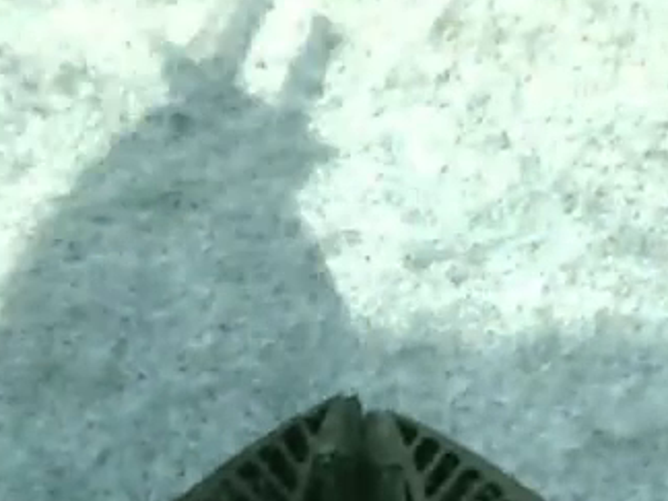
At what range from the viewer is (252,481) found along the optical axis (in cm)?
10.5

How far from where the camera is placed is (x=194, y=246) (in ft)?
0.462

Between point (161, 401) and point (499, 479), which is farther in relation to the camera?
point (161, 401)

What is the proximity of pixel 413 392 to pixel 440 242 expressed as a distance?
23 mm

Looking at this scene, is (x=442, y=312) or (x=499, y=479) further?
(x=442, y=312)

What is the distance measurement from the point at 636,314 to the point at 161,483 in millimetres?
74

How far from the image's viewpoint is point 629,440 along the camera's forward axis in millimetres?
135

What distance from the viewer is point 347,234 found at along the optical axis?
13.9 cm

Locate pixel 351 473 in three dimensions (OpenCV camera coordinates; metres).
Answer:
(0.002, 0.027, 0.112)

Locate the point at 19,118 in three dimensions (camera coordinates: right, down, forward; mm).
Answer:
(-46, -20, 144)

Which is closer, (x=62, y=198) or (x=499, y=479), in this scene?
(x=499, y=479)

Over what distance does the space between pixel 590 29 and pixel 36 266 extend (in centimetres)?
9.0

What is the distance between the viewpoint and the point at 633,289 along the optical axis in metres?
0.136

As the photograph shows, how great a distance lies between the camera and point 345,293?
0.139 meters

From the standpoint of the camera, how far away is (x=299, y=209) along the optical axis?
0.460ft

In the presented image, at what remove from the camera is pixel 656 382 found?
0.443ft

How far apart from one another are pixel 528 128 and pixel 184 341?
6.0cm

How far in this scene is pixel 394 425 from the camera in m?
0.115

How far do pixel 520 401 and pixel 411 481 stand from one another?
0.122ft

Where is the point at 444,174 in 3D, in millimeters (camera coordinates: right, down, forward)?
(17, -12, 139)

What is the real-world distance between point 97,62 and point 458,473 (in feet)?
0.269
